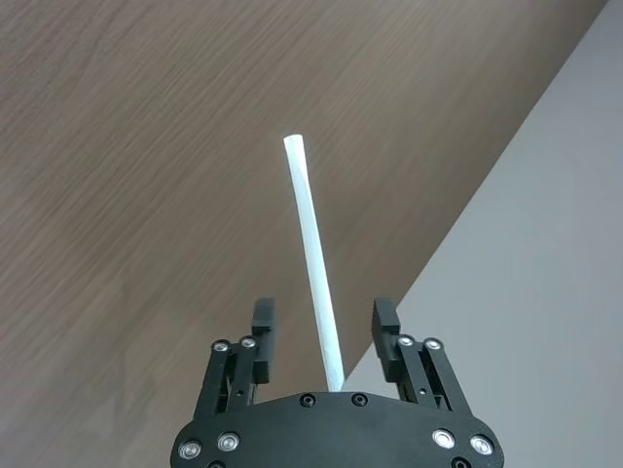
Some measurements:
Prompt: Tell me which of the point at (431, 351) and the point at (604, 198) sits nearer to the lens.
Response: the point at (431, 351)

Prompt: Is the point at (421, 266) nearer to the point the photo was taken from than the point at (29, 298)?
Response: no

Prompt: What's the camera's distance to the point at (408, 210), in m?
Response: 0.577 m

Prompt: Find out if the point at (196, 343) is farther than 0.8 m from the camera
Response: no

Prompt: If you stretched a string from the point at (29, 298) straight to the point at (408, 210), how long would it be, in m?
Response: 0.473 m

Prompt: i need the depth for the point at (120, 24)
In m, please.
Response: 0.221 m

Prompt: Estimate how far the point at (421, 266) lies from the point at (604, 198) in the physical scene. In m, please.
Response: 0.306 m

